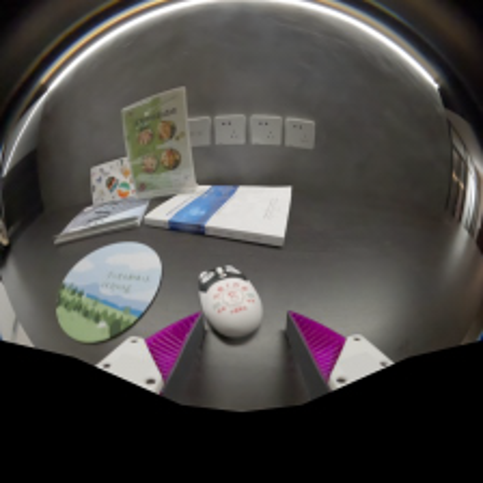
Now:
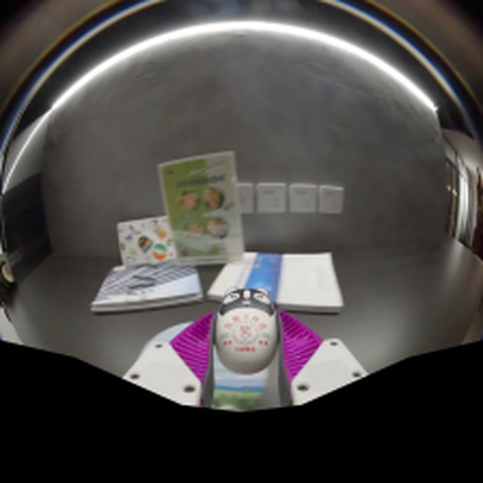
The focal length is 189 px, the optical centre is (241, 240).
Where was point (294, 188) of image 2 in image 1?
[255, 119]
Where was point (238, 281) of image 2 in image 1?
[177, 206]
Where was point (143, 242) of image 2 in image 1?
[110, 182]
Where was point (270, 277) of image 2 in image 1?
[213, 204]
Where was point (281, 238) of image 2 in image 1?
[242, 172]
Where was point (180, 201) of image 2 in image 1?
[137, 138]
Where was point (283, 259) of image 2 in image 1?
[236, 191]
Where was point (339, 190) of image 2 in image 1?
[309, 124]
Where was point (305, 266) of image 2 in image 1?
[258, 197]
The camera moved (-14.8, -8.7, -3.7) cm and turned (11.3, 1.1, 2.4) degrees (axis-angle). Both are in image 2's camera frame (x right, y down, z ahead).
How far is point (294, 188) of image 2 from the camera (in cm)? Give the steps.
In image 1: (255, 119)
Lens distortion: too large to triangulate
Depth by eye ≈ 55.7 cm
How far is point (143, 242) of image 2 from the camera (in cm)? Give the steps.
In image 1: (110, 182)
Lens distortion: too large to triangulate
Depth by eye ≈ 57.3 cm
